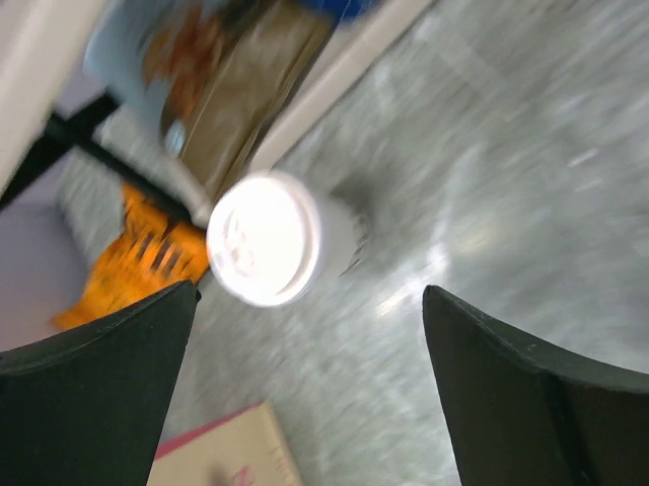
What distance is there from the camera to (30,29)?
0.619 feet

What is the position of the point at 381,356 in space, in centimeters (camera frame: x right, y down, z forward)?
(5.1, 9.7, 34.5)

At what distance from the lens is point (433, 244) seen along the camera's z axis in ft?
1.055

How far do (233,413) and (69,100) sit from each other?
1.432 ft

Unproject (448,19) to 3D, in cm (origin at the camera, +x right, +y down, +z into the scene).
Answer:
(10.0, -18.0, 31.3)

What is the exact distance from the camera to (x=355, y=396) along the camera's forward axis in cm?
35.8

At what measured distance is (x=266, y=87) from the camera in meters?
0.340

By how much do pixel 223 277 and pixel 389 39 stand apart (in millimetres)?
235

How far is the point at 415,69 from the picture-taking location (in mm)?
327

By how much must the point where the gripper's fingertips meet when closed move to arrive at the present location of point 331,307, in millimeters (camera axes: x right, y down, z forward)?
(13, 40, 220)

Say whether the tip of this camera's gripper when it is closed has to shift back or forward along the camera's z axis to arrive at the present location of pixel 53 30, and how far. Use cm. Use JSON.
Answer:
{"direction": "forward", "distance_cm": 3.9}

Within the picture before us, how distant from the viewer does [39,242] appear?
0.571m

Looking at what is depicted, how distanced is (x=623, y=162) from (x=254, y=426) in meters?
0.369

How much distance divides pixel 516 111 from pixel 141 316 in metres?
0.290

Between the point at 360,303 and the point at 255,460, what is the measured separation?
0.173 m

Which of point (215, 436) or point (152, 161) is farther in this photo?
point (152, 161)

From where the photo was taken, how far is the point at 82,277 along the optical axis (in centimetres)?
58.2

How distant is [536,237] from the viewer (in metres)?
0.285

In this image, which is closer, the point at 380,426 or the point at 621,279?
the point at 621,279

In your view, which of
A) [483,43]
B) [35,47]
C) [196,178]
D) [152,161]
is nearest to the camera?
[35,47]

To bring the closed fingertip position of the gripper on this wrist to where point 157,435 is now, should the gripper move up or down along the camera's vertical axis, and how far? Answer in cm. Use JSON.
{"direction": "down", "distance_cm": 4.0}

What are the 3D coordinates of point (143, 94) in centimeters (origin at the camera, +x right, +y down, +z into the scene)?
(-18.0, -15.2, 39.5)

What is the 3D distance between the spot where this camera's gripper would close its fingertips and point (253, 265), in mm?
121

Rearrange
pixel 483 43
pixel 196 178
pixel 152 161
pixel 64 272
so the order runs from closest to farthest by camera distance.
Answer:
pixel 483 43 < pixel 196 178 < pixel 152 161 < pixel 64 272

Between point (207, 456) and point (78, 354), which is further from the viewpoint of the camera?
point (207, 456)

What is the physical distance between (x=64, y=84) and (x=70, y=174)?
0.445 metres

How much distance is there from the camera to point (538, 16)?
0.925ft
